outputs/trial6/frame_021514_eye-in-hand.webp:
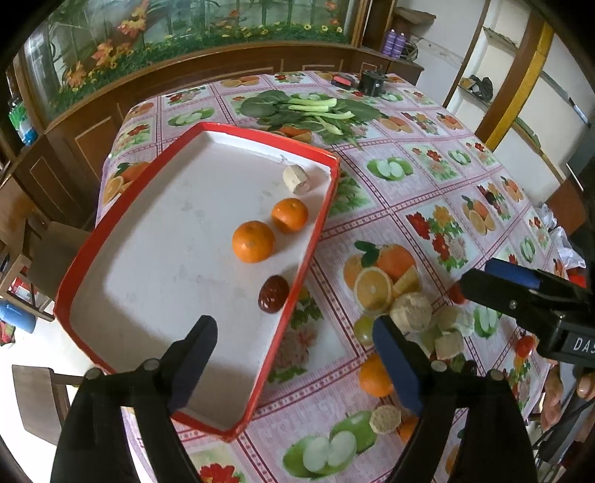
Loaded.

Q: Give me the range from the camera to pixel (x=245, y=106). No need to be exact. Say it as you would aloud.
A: Thirty-two centimetres
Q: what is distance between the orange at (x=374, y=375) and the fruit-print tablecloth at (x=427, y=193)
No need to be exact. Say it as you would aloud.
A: Twenty-six centimetres
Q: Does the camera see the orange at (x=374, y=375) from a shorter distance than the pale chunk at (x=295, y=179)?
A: Yes
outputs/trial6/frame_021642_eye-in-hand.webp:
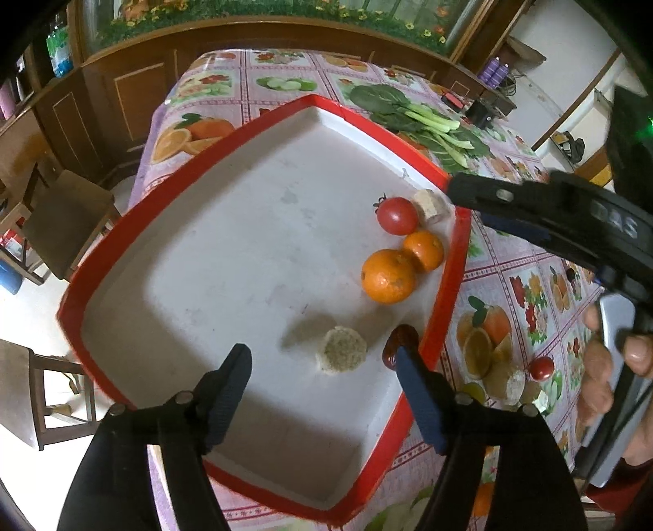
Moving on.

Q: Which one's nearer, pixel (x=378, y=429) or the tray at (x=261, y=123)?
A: Pixel (x=378, y=429)
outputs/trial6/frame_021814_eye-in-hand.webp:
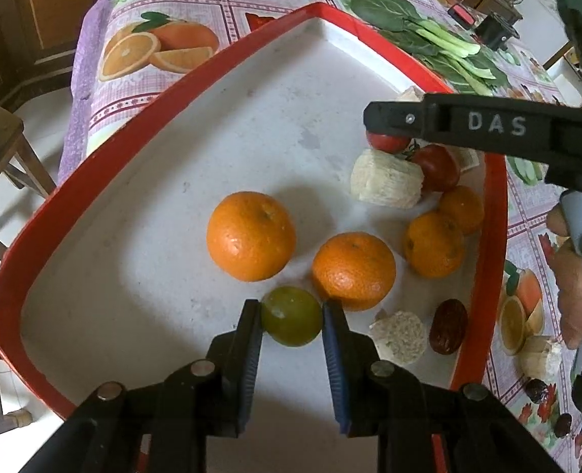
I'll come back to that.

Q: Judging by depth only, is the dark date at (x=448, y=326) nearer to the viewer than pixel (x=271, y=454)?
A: No
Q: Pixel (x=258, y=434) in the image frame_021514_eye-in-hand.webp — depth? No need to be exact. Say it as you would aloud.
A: Fourteen centimetres
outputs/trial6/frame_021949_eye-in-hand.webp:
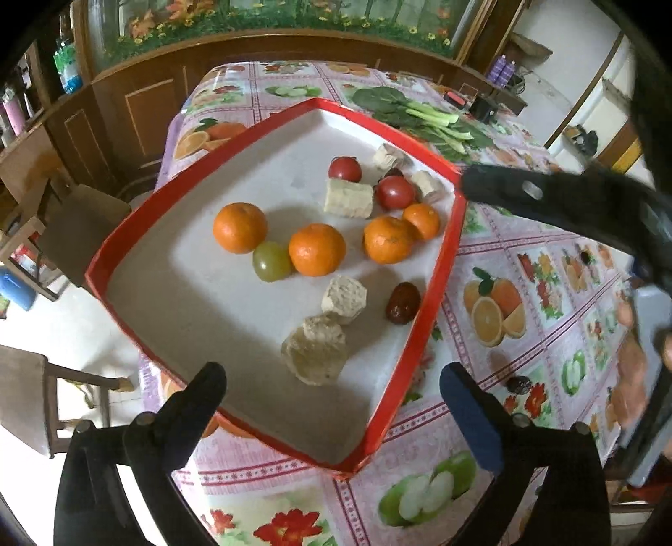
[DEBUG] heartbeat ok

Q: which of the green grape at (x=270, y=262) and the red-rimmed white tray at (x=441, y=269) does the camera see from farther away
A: The red-rimmed white tray
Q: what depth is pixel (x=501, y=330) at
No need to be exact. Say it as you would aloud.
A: Twenty centimetres
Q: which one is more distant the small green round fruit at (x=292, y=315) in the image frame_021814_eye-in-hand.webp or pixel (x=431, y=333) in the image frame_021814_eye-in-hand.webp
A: Pixel (x=431, y=333) in the image frame_021814_eye-in-hand.webp
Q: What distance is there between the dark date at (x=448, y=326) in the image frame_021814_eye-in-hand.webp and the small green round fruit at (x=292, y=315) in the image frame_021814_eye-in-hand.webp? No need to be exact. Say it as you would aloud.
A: Nine centimetres
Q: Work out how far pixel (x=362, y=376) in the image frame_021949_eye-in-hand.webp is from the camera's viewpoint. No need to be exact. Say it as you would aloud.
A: Fifteen centimetres
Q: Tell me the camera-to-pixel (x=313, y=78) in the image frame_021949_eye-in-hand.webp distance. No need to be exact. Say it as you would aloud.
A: Thirty-two centimetres
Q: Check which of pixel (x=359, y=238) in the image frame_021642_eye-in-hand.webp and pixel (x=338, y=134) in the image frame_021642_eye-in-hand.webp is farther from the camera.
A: Pixel (x=338, y=134) in the image frame_021642_eye-in-hand.webp
